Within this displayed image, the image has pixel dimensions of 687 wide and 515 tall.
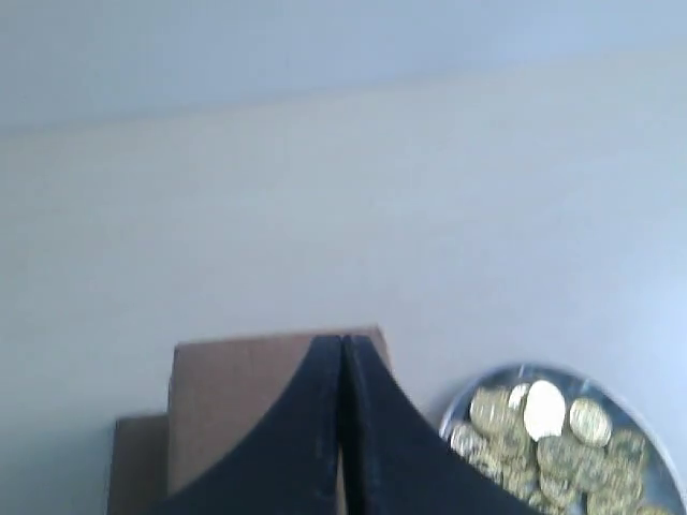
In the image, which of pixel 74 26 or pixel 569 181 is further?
pixel 569 181

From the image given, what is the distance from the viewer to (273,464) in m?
0.068

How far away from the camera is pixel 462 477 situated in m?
0.066

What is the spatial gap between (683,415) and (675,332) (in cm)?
8.2

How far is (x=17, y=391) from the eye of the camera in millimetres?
389

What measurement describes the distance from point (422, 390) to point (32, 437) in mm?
289

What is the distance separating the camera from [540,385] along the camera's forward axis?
1.457 feet

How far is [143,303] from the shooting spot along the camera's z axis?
17.32 inches

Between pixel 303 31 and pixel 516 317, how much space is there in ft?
1.123

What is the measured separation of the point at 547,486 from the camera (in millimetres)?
402

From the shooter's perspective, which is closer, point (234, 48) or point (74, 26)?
point (74, 26)

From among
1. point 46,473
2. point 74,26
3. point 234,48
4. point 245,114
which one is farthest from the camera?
point 245,114

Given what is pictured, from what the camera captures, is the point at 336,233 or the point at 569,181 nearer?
the point at 336,233

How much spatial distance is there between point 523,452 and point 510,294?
143 millimetres

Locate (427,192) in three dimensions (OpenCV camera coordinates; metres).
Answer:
(0.090, -0.043, 0.554)

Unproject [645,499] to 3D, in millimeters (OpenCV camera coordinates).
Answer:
(232, 203, 406)

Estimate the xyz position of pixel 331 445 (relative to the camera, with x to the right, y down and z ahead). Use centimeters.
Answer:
(-0.1, 3.0, 7.5)

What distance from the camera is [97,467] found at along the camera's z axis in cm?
36.9

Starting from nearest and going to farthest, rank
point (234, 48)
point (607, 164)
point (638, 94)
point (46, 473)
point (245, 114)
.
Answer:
point (46, 473), point (234, 48), point (245, 114), point (607, 164), point (638, 94)

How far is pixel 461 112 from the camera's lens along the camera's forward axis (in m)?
0.628

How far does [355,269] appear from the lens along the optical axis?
48.9 centimetres

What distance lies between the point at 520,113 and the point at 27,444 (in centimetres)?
59.0

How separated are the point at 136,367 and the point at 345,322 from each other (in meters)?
0.170
